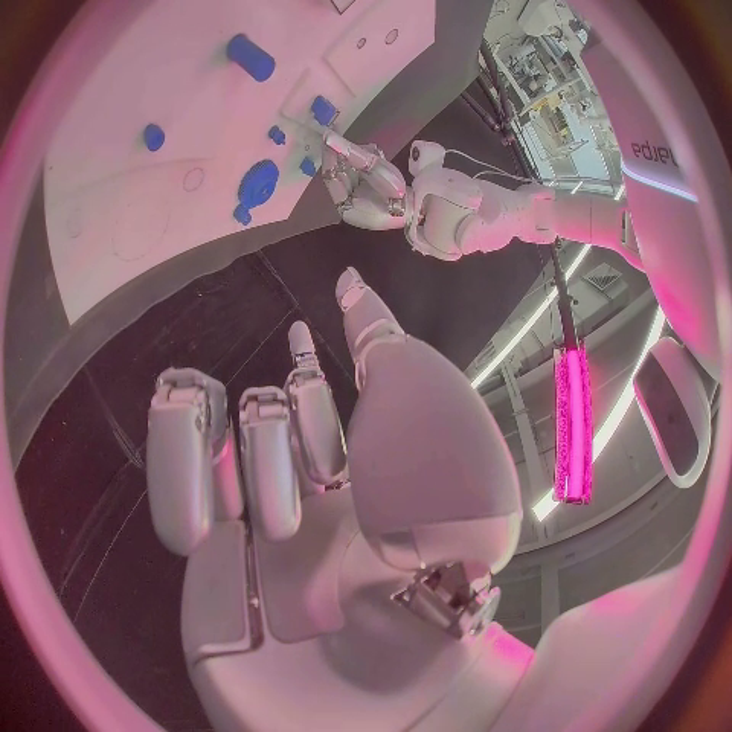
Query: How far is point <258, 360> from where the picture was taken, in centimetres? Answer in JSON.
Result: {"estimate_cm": 78.5}
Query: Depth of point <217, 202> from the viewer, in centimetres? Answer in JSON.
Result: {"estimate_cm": 18.6}
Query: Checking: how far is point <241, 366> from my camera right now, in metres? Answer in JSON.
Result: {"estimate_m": 0.740}
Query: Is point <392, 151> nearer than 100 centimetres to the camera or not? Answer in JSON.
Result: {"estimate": true}
